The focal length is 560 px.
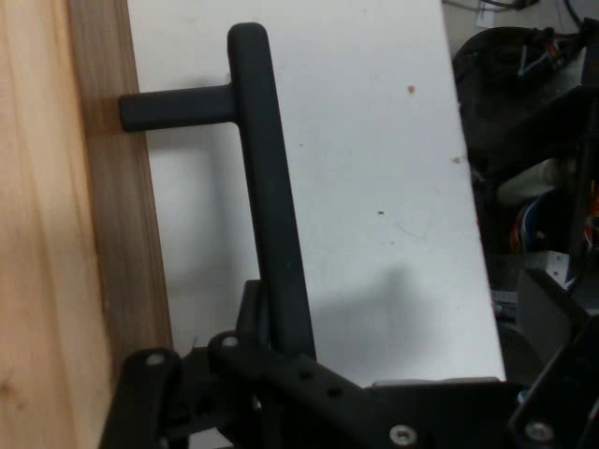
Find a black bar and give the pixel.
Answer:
(272,207)

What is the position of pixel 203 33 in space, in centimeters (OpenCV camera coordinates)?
(-4.5, -8.9, 26.7)

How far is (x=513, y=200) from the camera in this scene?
2.173ft

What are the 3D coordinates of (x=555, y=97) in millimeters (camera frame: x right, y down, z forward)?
(266, -132, 596)

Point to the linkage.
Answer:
(282, 394)

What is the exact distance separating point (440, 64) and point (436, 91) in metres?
0.014

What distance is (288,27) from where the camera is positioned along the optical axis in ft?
0.892

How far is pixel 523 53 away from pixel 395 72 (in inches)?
18.54

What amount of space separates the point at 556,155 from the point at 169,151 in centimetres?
47.0

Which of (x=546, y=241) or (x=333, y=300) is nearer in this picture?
(x=333, y=300)

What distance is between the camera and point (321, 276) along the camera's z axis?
26.3 cm

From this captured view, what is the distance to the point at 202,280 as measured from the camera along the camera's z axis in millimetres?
252

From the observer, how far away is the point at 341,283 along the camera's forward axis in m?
0.263

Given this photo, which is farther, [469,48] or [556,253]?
[469,48]

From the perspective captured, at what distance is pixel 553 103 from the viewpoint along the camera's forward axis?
60.0 centimetres

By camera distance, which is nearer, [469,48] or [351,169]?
[351,169]

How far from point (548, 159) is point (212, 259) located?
45.9 cm

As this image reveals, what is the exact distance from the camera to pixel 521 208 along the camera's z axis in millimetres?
653

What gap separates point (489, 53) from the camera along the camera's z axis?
27.29 inches
